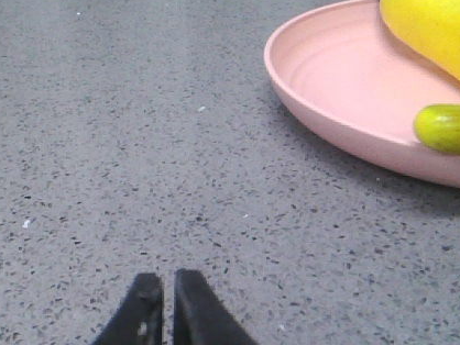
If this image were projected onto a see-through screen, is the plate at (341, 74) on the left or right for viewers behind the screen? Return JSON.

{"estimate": "left"}

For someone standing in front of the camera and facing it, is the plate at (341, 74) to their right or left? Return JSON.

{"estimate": "left"}

